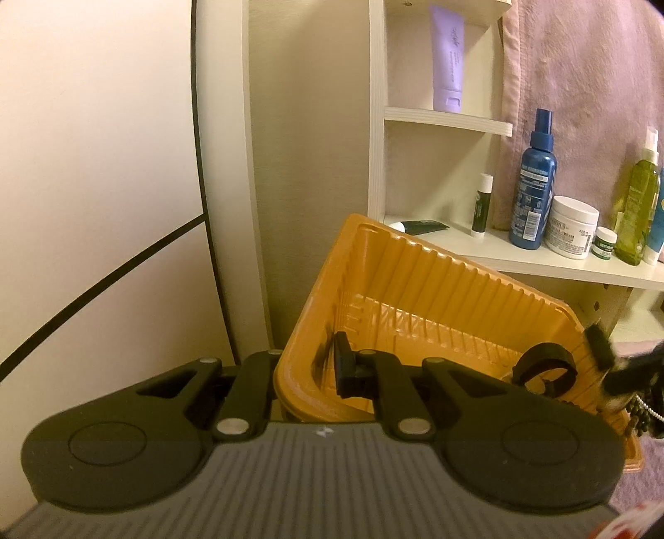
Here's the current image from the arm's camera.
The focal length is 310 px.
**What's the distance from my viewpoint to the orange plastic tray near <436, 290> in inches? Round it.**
9 inches

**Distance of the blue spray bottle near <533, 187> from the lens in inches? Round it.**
10 inches

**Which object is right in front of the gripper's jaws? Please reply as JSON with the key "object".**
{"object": "orange plastic basket"}

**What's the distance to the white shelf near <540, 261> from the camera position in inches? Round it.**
11 inches

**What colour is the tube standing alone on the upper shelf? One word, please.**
Purple

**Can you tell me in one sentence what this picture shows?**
A black and grey gripper is in front of an orange plastic basket, beside white shelves holding bottles, jars and tubes, with pink fabric hanging behind them.

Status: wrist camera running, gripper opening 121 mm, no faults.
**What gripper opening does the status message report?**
The reported gripper opening is 121 mm.

